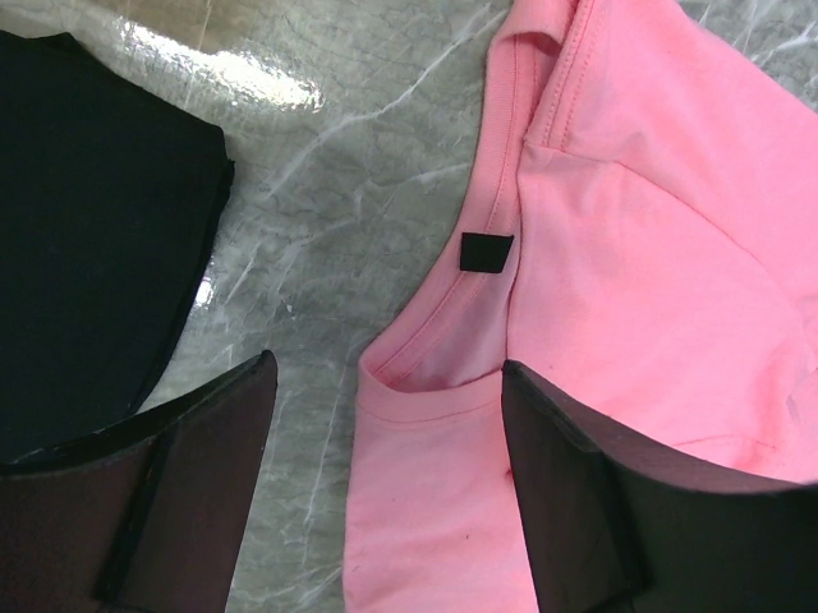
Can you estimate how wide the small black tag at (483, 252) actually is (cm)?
The physical width of the small black tag at (483, 252) comes out to 1.9 centimeters.

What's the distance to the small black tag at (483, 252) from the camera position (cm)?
Looking through the camera, the small black tag at (483, 252) is about 20.5 centimeters away.

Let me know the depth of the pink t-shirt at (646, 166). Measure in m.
The depth of the pink t-shirt at (646, 166) is 0.211 meters.

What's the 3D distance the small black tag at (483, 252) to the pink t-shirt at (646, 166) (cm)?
The segment joining the small black tag at (483, 252) and the pink t-shirt at (646, 166) has a length of 8.0 centimeters.

